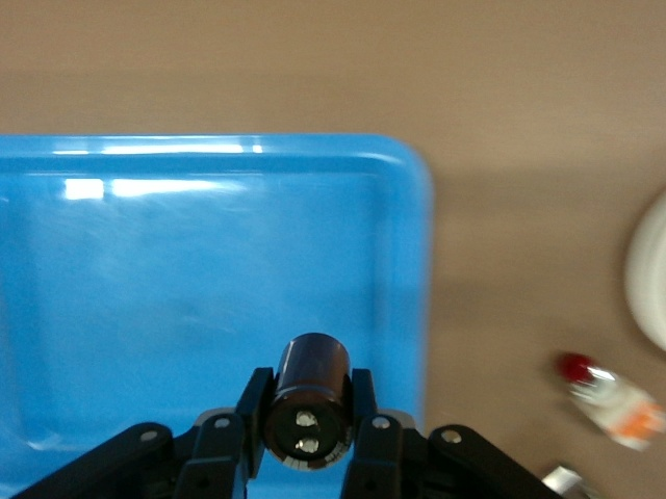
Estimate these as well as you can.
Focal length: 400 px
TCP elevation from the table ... 14 cm
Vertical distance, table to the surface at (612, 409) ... 3 cm
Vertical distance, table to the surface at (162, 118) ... 0 cm
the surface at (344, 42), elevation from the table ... 0 cm
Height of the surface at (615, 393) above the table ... 3 cm
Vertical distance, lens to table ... 29 cm
